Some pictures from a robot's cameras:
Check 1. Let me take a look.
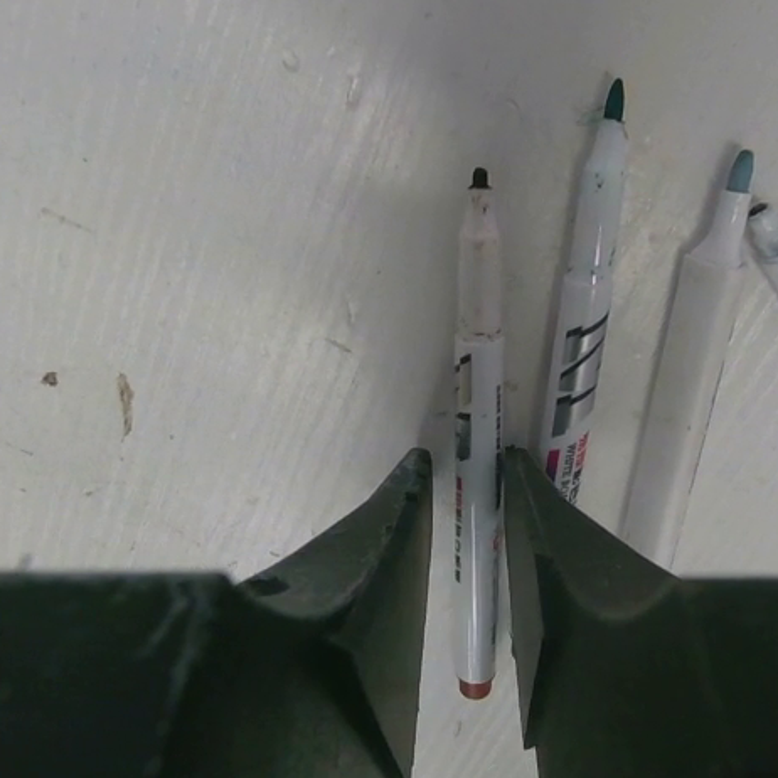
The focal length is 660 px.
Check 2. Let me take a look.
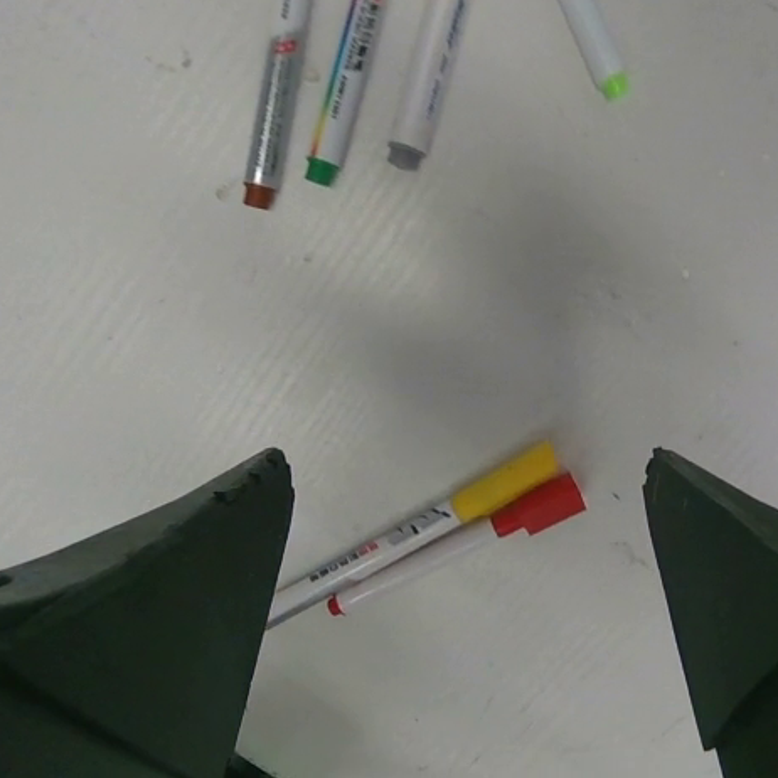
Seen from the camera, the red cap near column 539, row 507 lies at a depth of 9.2in.
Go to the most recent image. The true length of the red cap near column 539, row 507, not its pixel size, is 1.3in.
